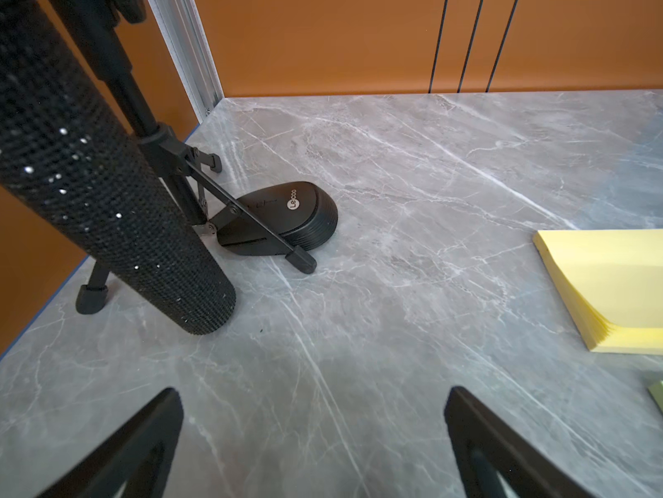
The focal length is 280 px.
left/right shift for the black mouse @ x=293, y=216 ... Left 16 millimetres
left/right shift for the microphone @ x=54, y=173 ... Left 78 millimetres
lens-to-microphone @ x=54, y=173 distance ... 83 millimetres
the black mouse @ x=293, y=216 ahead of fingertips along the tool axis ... 127 millimetres
